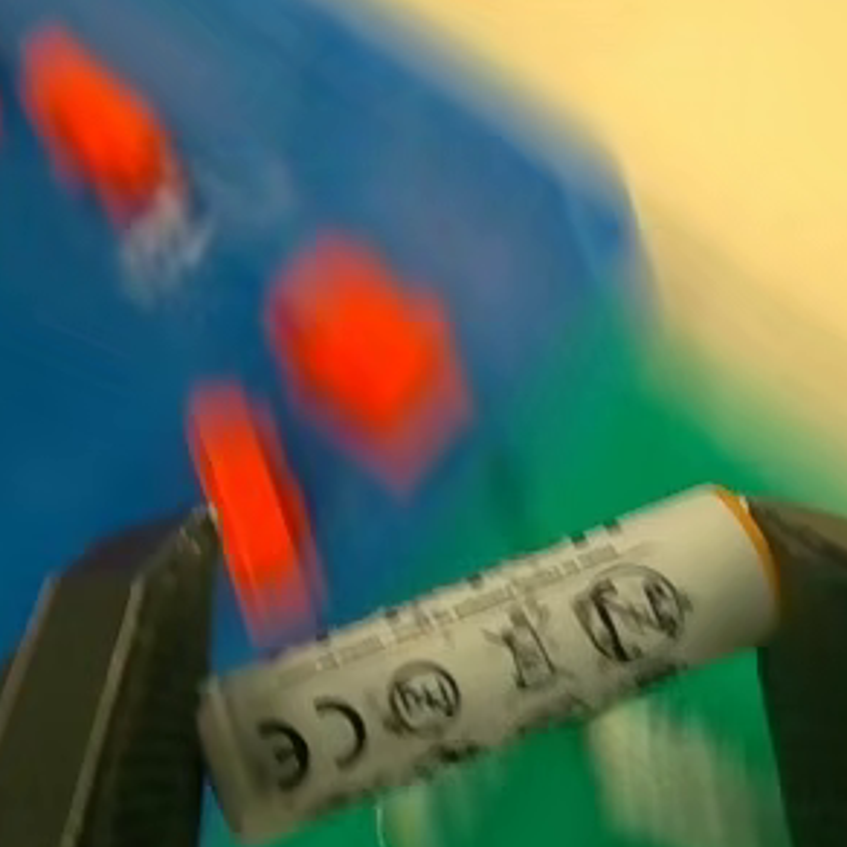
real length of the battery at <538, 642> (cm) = 4.7
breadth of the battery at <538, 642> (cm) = 1.3
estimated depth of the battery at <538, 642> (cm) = 9.1
